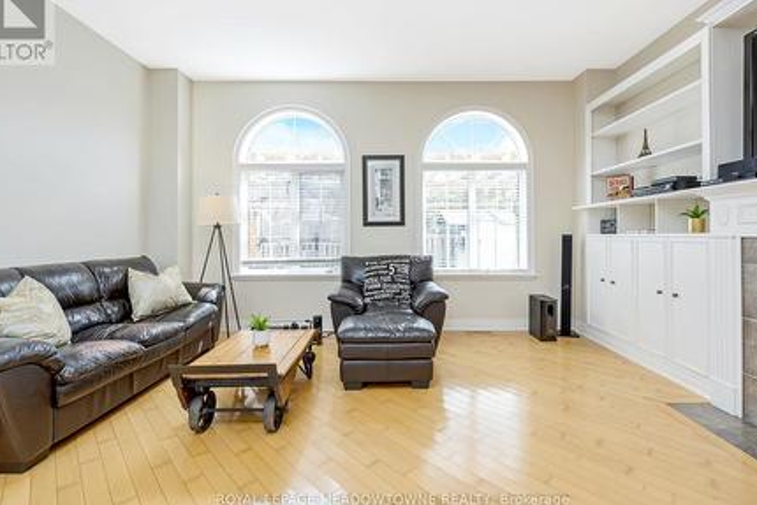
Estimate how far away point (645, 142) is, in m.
3.658
